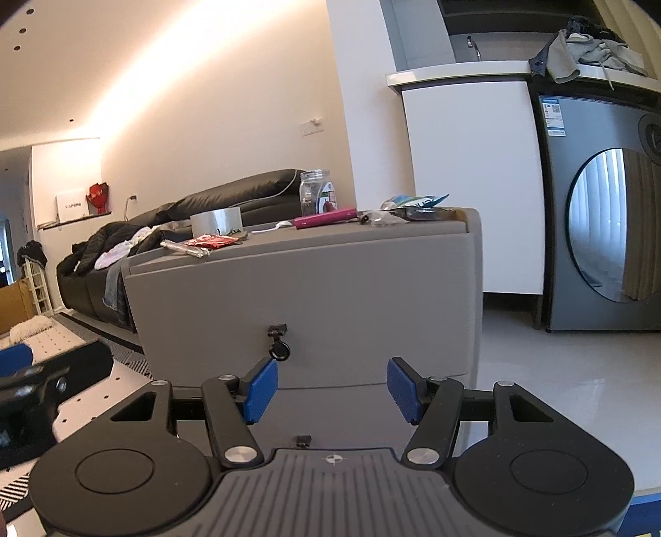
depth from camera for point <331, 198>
58.2 centimeters

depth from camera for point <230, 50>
171.9 centimeters

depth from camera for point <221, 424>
6.7 centimeters

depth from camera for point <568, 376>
65.1 centimeters

